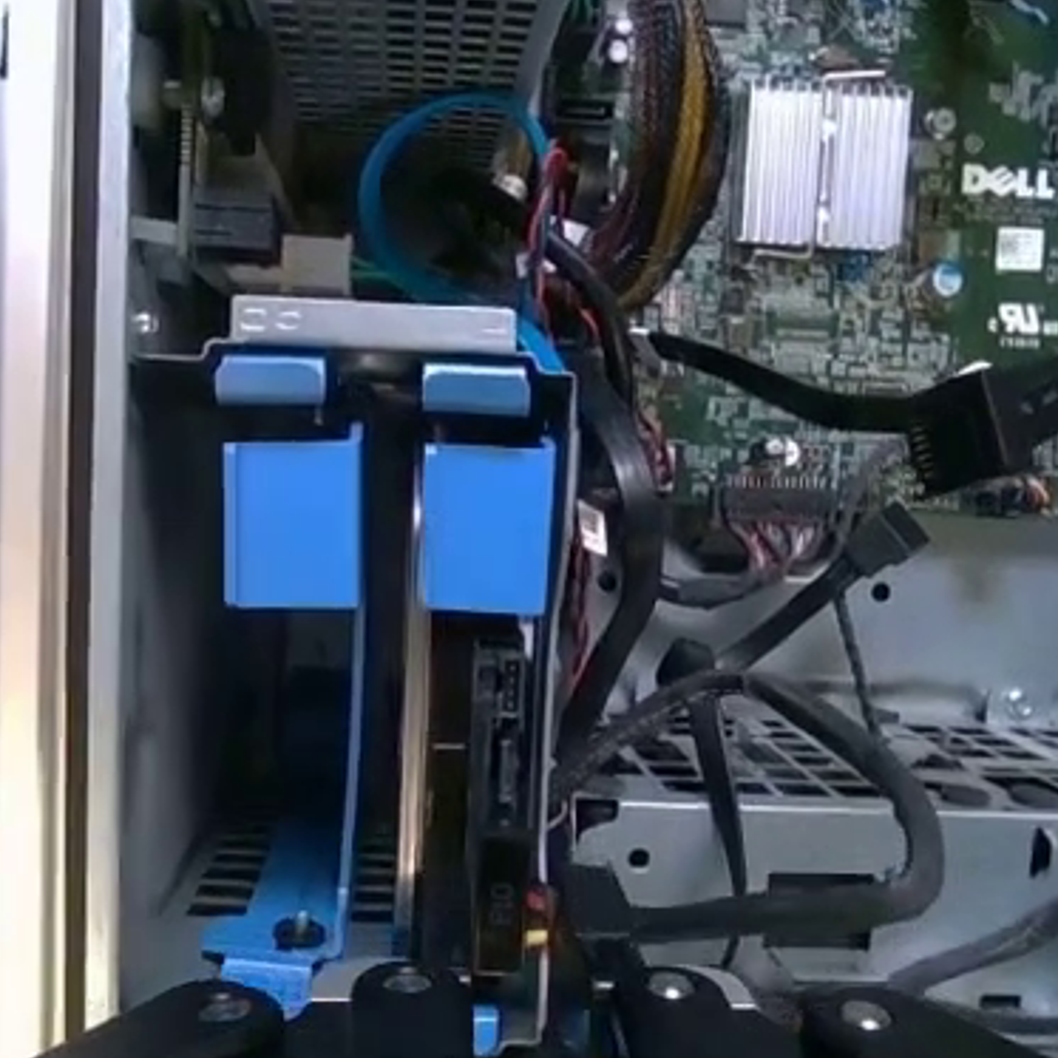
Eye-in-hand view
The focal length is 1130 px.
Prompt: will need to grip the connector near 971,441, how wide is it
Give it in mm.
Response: About 14 mm.

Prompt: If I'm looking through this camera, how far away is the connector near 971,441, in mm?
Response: About 141 mm.

